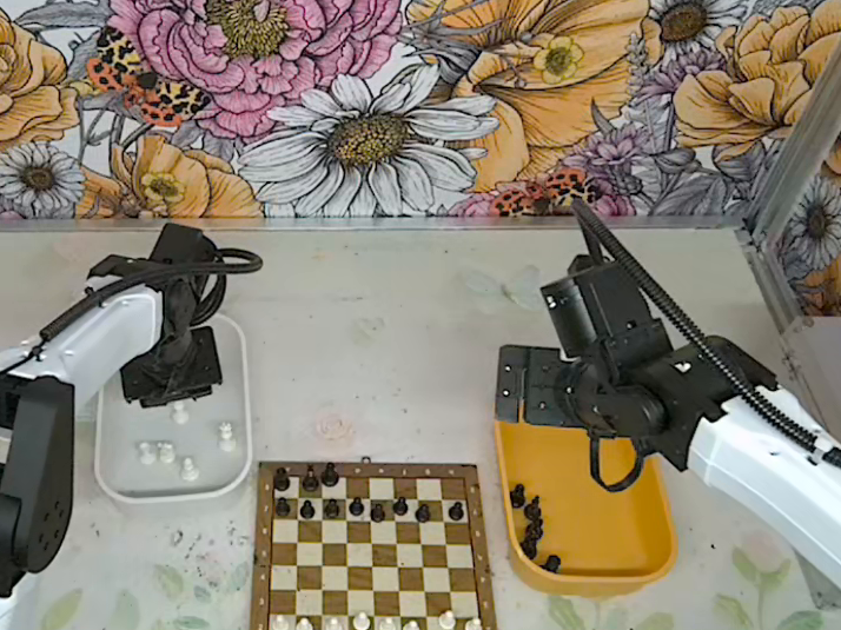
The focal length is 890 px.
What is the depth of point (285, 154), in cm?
120.4
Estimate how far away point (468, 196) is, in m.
1.266
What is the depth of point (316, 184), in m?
1.244
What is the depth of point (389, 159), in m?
1.210
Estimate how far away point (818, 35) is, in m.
1.075
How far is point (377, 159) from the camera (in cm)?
121.2
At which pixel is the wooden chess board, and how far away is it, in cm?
(339, 545), 92.0 cm
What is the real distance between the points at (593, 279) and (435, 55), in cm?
53.7
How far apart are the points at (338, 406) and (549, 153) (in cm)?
46.2
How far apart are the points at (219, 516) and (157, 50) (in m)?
0.555
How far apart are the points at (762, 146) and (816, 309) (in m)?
0.228
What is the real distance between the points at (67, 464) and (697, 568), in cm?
67.9
